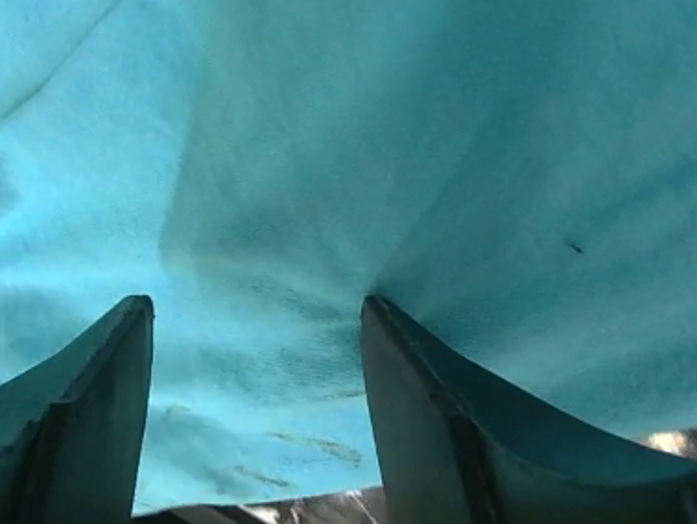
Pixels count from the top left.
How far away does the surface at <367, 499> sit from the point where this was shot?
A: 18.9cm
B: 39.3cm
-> A
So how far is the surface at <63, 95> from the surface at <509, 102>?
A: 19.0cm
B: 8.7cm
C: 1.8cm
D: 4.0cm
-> B
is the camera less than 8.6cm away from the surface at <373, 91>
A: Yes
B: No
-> B
